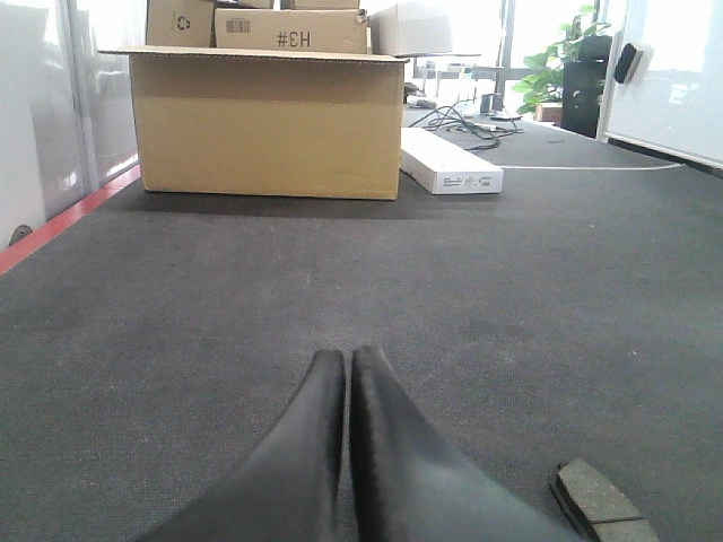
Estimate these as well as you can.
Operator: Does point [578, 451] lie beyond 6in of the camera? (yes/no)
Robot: Yes.
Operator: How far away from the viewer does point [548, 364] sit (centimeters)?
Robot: The camera is 48.8cm from point [548, 364].
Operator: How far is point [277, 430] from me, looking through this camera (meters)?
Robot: 0.083m.
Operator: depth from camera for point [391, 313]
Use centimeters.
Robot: Estimated at 57.5cm.
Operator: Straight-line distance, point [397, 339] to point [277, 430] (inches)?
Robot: Best guess: 17.6in.
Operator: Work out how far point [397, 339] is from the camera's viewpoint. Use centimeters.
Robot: About 52.2cm from the camera.
